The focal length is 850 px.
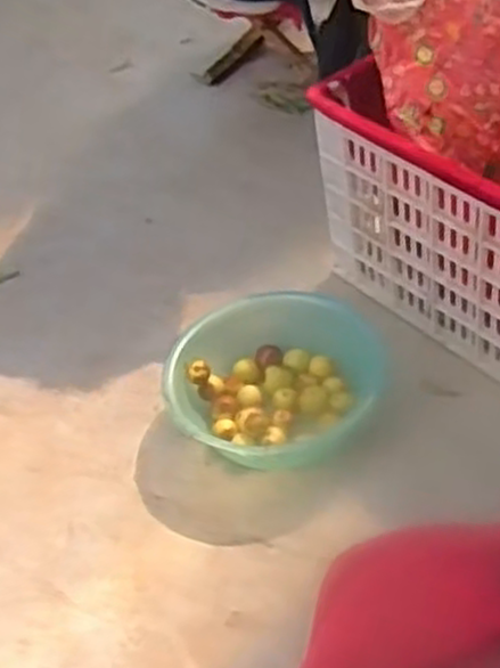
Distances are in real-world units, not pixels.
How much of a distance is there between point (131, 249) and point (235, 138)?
1.140ft

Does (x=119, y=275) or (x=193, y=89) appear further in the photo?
(x=193, y=89)

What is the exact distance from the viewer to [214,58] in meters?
1.804

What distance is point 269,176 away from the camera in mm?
1497

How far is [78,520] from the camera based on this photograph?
3.393 ft

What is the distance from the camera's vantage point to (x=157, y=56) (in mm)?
1858

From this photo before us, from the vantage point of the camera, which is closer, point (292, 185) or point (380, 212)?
point (380, 212)

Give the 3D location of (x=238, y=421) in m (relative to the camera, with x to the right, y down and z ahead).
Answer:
(-0.013, 0.111, 1.069)

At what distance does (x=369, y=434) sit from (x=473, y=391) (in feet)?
0.471

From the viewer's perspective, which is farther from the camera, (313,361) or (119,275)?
(119,275)

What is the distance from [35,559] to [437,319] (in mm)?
599

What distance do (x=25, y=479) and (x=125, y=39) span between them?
3.825ft

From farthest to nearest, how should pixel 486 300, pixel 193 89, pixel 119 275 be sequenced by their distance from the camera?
pixel 193 89 → pixel 119 275 → pixel 486 300

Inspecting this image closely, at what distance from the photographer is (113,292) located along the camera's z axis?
4.338ft

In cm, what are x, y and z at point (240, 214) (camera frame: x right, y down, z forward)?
(-1.3, -19.4, 142.8)

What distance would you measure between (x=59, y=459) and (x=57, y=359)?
0.199m

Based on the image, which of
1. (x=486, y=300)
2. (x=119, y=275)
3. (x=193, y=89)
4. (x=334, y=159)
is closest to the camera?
(x=486, y=300)

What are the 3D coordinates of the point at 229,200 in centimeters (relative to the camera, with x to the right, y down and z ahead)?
(-3.2, -22.4, 146.5)

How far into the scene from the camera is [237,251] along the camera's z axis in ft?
4.449

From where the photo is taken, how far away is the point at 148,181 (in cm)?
155.5

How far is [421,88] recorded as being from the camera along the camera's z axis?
3.545ft

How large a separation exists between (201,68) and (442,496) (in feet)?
3.744

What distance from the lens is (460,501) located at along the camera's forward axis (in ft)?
3.113
